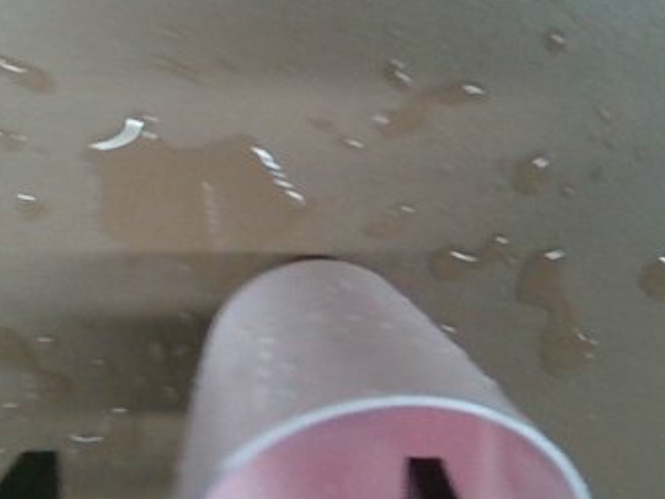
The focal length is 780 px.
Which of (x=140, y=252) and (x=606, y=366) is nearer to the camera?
(x=140, y=252)

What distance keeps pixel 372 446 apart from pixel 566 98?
10.6cm

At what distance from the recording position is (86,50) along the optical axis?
175 millimetres

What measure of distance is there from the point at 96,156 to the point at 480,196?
0.324 ft

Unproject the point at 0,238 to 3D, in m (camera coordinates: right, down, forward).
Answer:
(-0.083, -0.003, 0.188)

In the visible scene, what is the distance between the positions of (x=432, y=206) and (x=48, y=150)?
98 millimetres

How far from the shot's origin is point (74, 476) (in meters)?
0.22

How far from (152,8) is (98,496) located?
13.8cm

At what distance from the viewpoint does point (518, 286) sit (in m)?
0.22

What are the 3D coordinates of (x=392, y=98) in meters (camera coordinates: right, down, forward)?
(0.015, -0.037, 0.192)

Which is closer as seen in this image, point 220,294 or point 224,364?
point 224,364

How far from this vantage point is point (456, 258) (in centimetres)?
21.2

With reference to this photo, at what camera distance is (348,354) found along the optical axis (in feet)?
0.47

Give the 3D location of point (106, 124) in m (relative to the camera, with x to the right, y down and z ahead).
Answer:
(-0.054, -0.030, 0.182)

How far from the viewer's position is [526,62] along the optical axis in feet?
0.64

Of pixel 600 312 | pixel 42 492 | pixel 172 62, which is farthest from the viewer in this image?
pixel 600 312

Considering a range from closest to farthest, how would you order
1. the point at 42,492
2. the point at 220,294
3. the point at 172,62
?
1. the point at 42,492
2. the point at 172,62
3. the point at 220,294

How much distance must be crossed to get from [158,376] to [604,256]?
127 millimetres

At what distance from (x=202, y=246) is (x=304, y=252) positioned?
27 millimetres

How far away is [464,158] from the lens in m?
0.20

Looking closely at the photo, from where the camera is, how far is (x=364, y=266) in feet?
0.68

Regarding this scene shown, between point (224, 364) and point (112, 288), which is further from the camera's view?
point (112, 288)

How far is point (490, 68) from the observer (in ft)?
0.63
